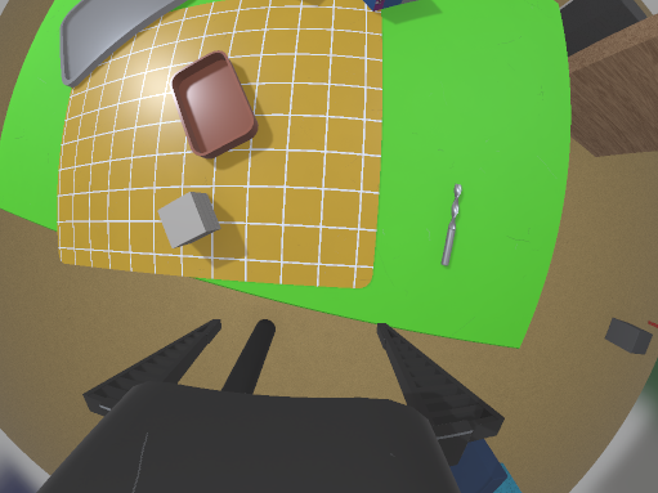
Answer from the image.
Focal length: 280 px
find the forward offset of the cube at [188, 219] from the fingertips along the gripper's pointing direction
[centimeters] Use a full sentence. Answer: The gripper's remaining advance to be level with the cube at [188, 219] is 6.1 cm.
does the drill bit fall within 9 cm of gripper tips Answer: no
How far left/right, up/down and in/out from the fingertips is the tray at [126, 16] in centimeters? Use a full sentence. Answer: Your fingertips get to the tray at [126, 16] if you move the hand 23.8 cm left, 34.4 cm up and 9.5 cm forward.
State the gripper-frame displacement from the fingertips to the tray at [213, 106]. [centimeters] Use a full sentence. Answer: Getting the fingertips onto the tray at [213, 106] requires moving 9.0 cm left, 17.2 cm up and 9.5 cm forward.
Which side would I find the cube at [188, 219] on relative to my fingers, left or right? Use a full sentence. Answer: To center on the cube at [188, 219], the arm must translate left.
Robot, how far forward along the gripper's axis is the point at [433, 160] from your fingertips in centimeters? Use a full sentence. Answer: To be level with the point at [433, 160], the gripper must still advance 10.1 cm.
